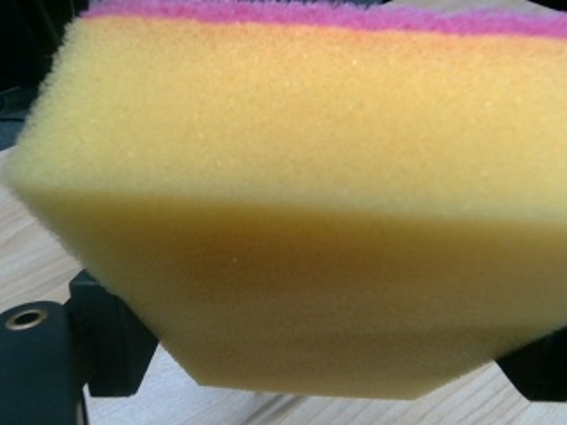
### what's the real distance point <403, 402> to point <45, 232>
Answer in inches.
about 11.0in

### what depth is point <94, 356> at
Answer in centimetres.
about 7.4cm

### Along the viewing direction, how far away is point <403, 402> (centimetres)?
about 21.5cm

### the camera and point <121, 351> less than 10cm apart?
yes

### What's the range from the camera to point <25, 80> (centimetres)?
about 137.6cm

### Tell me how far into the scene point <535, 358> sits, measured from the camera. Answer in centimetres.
about 7.7cm

